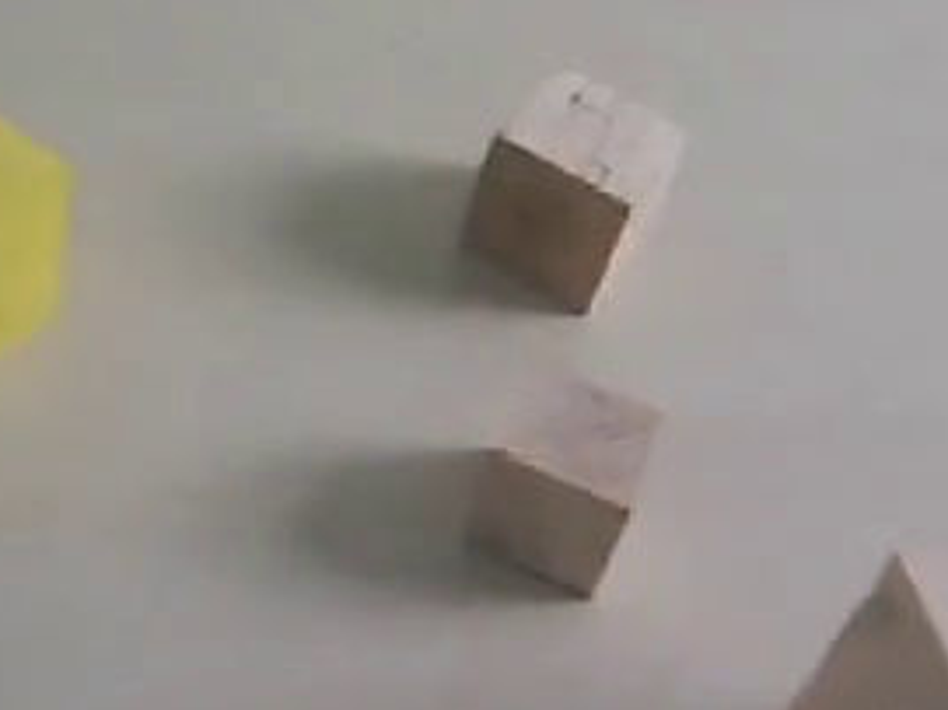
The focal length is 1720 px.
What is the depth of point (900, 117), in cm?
66.6
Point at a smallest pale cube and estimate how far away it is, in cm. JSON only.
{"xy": [557, 491], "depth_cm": 44.4}
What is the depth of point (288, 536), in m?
0.457
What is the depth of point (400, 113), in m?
0.596
